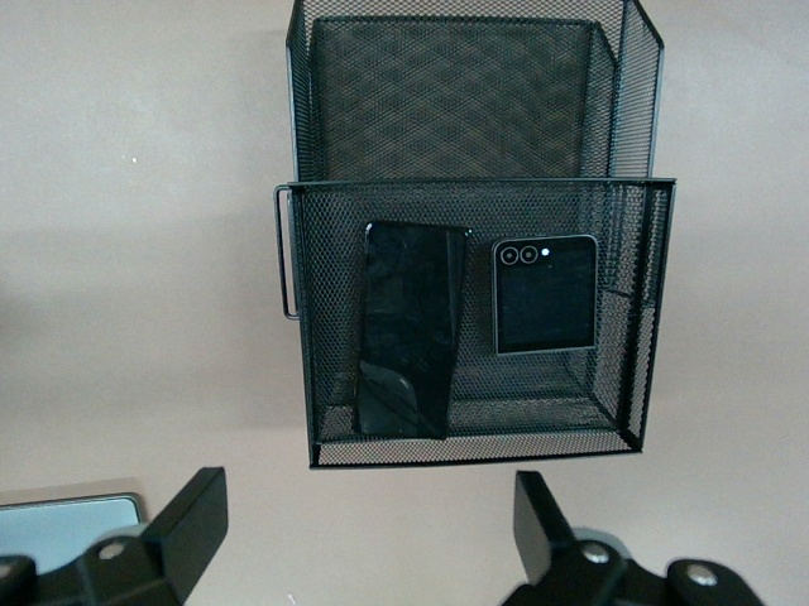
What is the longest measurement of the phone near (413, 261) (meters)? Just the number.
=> 0.15
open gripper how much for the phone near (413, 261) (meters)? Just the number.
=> 0.07
